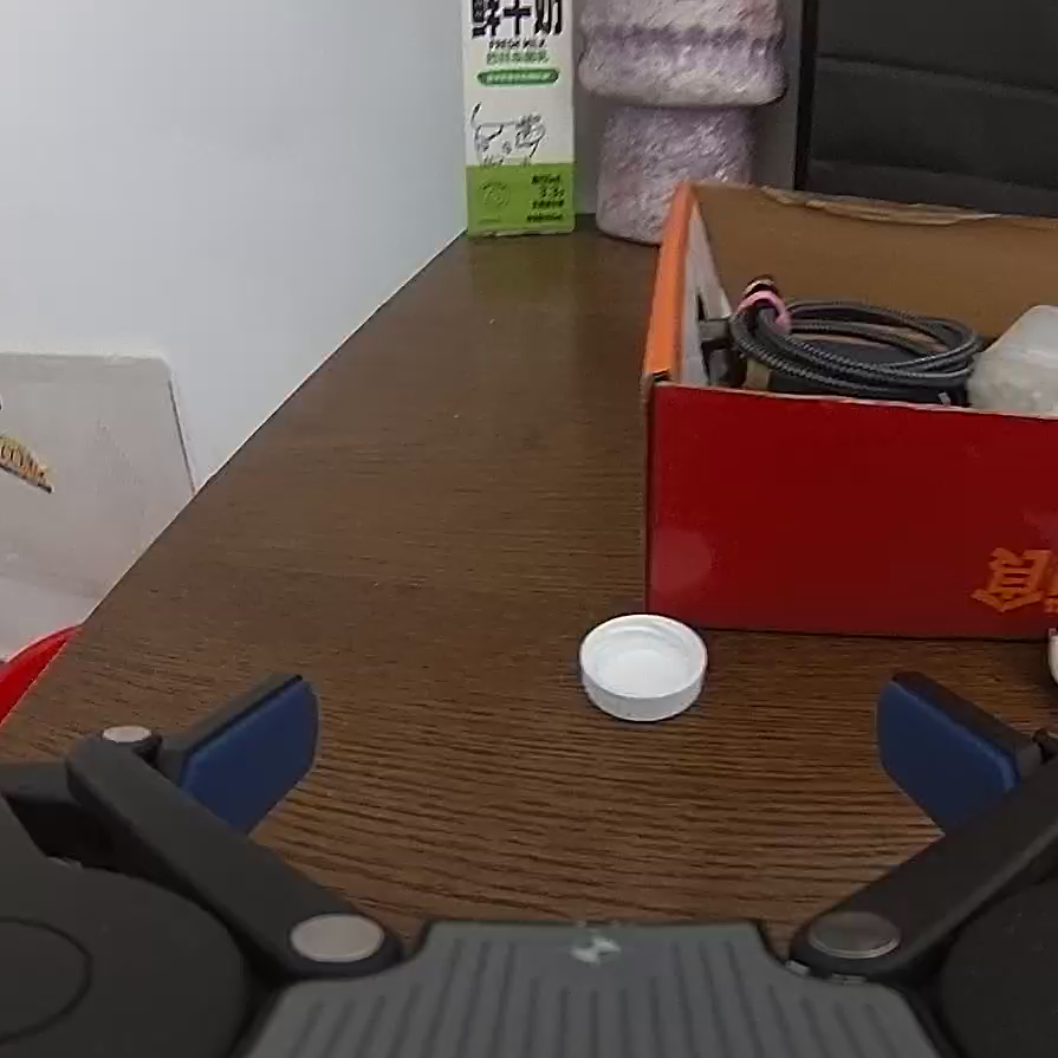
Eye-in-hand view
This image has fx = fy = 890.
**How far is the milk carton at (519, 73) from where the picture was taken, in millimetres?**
The depth is 525 mm.

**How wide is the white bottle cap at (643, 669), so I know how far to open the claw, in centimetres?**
My estimate is 3.0 cm.

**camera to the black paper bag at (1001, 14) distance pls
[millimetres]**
The camera is 445 mm from the black paper bag at (1001, 14).

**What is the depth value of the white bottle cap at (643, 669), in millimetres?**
It's 205 mm away.

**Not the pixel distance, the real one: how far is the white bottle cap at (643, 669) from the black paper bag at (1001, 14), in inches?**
About 18.2 in, straight-line.

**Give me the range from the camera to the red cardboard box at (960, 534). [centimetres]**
The depth is 20.2 cm.

